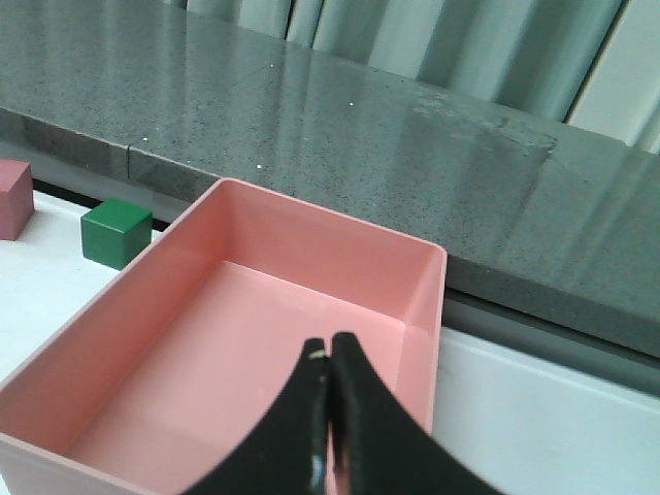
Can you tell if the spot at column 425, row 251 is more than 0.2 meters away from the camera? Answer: Yes
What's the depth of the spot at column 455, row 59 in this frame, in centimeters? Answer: 106.3 centimeters
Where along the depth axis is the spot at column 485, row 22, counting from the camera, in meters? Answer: 1.021 meters
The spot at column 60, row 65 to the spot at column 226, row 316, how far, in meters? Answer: 0.449 meters
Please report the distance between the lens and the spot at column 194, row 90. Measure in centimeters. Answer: 72.0 centimeters
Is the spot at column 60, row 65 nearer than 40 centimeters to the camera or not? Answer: No
